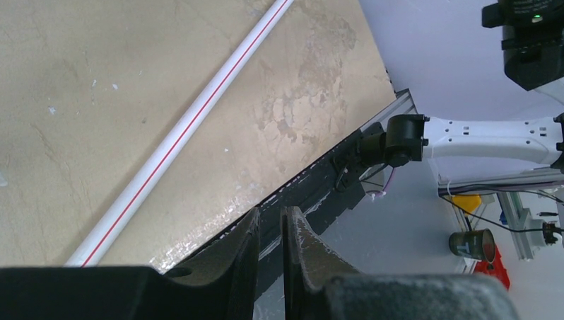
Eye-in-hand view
Input: I need the actual distance from the surface at (73,123) to the surface at (522,282), not the on-screen one. Report lengths in metres.
Output: ~3.415 m
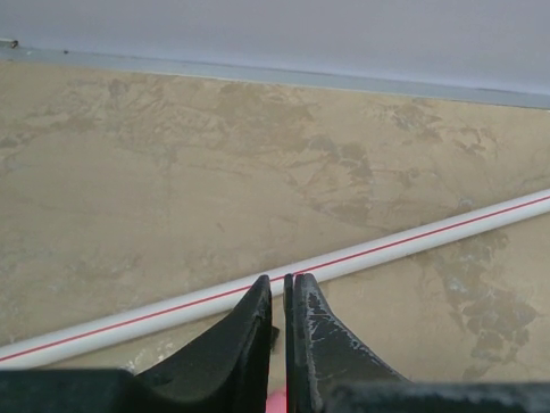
Input: I need the actual distance from the surface at (368,8) to the surface at (334,240), not the on-screen one. Report lengths in metres.
Output: ~0.252 m
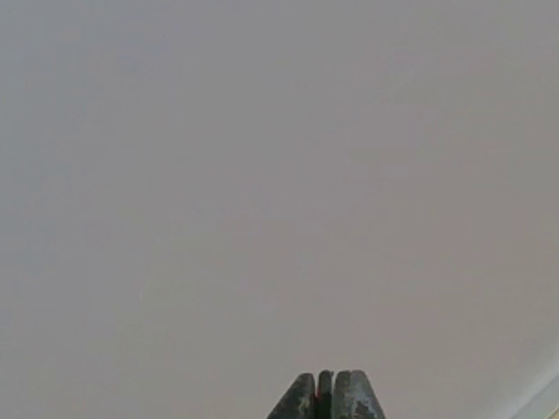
Input: I need the actual distance from the surface at (28,269) to the surface at (193,79), not the on-screen one. Report lengths in metres.
Output: ~0.132 m
